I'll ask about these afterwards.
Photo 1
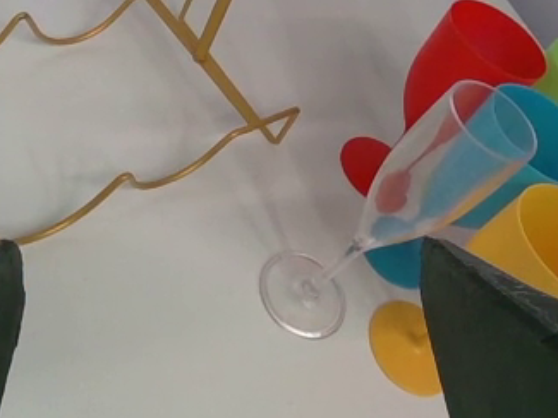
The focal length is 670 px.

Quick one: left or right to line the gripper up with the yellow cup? Right.
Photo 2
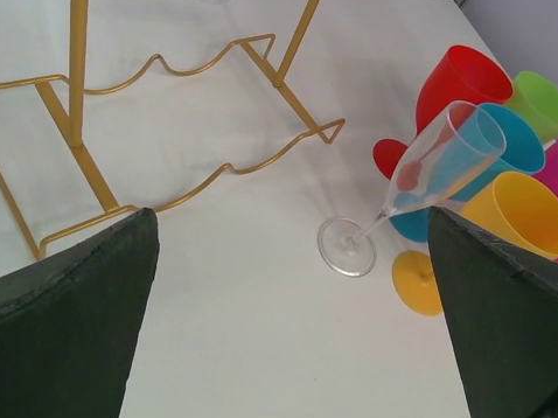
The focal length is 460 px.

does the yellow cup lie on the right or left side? Right.
